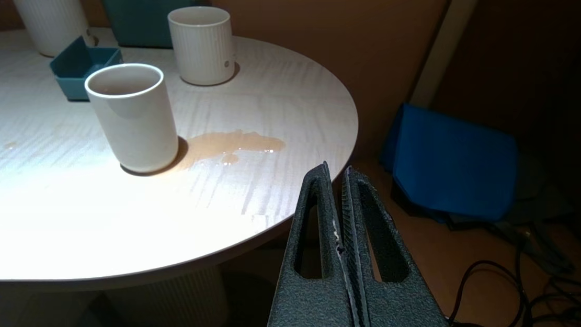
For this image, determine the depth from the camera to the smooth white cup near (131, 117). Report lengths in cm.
The range from the camera to the smooth white cup near (131, 117) is 32.0 centimetres.
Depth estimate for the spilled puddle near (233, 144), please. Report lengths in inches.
The distance from the camera to the spilled puddle near (233, 144) is 16.9 inches.
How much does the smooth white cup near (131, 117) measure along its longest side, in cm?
The maximum extent of the smooth white cup near (131, 117) is roughly 11.6 centimetres.
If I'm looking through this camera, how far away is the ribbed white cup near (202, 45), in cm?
The camera sees the ribbed white cup near (202, 45) at a depth of 49.3 centimetres.
